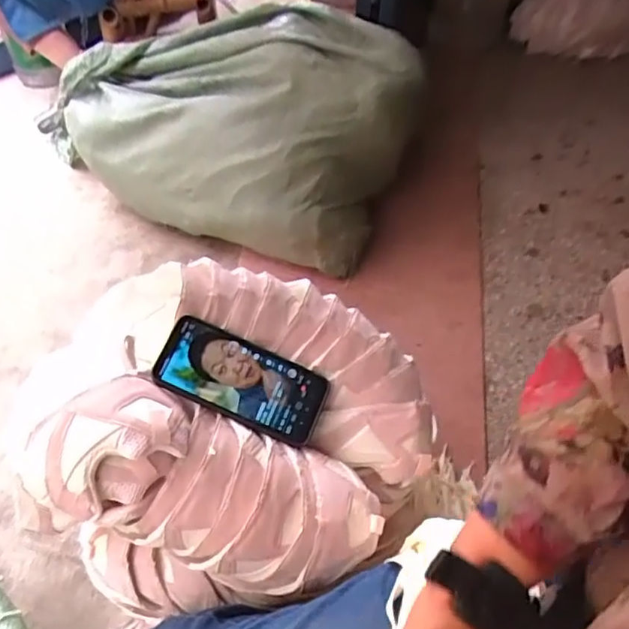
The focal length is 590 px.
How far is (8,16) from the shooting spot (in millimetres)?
1521

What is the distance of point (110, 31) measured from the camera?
1.550 meters

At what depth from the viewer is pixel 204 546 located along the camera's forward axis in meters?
0.514

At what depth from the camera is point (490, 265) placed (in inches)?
51.12

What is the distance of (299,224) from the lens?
116.8cm

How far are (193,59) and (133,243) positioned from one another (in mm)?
401

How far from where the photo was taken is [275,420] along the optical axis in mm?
569

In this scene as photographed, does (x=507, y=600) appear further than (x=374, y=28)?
No

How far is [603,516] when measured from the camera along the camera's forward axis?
0.300 meters

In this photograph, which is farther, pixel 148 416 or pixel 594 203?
pixel 594 203

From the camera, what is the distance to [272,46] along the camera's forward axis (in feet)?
3.772

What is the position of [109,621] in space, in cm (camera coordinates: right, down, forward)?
(-30.1, 44.9, 80.2)

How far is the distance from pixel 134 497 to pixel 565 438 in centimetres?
36.0

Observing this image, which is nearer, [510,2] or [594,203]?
[594,203]

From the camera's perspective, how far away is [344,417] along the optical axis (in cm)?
60.2

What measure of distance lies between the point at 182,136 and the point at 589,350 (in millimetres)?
1019

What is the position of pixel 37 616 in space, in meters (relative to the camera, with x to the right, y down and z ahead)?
(-0.407, 0.444, 0.804)

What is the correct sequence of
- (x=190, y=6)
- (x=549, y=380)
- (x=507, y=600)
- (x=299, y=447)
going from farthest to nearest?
1. (x=190, y=6)
2. (x=299, y=447)
3. (x=549, y=380)
4. (x=507, y=600)

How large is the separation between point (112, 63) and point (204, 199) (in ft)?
1.141

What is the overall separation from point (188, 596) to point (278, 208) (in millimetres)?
739

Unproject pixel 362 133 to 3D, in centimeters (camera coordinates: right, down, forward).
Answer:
(8.8, -33.5, 116.5)

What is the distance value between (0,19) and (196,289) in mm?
1349

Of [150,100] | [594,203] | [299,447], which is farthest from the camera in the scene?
[594,203]
